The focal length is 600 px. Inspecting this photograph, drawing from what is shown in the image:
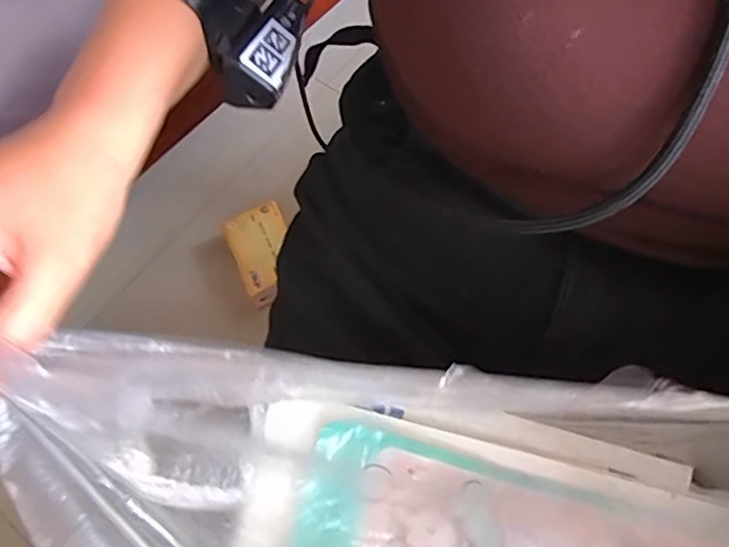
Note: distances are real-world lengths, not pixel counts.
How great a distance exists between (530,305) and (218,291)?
697 millimetres

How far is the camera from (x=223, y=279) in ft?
3.097

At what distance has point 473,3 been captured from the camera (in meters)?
0.197

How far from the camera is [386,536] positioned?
11.22 inches

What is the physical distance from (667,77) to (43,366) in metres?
0.244

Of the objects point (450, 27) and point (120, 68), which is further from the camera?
point (120, 68)

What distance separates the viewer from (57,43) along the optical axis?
0.504 metres

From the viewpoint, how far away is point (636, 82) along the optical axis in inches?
7.47

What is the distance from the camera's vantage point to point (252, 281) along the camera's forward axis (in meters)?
0.890

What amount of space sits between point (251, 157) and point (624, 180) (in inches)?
34.30

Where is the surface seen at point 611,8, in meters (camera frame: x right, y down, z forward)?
(0.077, -0.083, 0.180)

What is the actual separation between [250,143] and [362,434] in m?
0.806

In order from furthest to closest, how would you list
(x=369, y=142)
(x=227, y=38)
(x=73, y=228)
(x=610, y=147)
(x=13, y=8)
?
(x=13, y=8) > (x=369, y=142) > (x=227, y=38) > (x=73, y=228) > (x=610, y=147)

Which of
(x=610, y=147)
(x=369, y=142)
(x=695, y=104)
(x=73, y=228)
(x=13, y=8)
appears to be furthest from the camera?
(x=13, y=8)

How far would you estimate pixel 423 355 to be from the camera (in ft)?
1.110

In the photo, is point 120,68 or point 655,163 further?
point 120,68

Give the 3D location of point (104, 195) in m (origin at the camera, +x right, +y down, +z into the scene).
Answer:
(-0.117, -0.036, 0.271)

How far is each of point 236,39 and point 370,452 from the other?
224 millimetres

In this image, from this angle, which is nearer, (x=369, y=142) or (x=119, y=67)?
(x=119, y=67)

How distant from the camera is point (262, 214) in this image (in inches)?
36.27

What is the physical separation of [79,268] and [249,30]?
154 mm

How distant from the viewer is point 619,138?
8.02 inches

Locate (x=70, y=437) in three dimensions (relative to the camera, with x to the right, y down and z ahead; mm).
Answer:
(-119, 66, 253)
